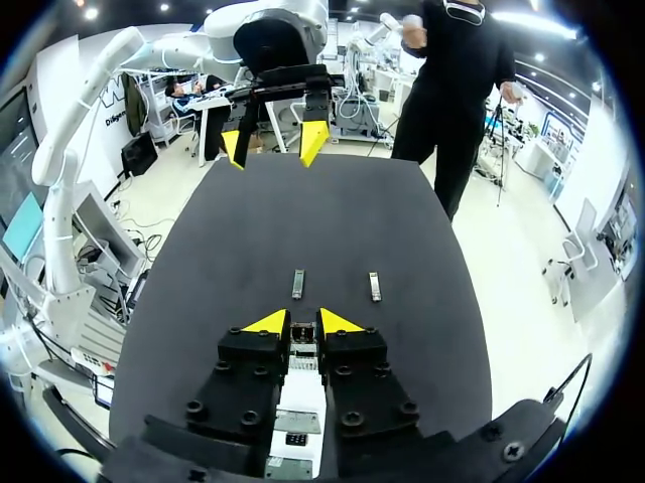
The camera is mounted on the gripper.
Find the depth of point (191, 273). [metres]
Approximately 0.369 metres

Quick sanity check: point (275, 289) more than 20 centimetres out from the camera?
Yes

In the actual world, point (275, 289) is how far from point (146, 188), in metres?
Approximately 2.609 metres

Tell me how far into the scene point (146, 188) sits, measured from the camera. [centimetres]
Approximately 198.0 centimetres

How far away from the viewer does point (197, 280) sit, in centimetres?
Approximately 35.8 centimetres

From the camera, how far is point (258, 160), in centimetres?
Approximately 62.3 centimetres

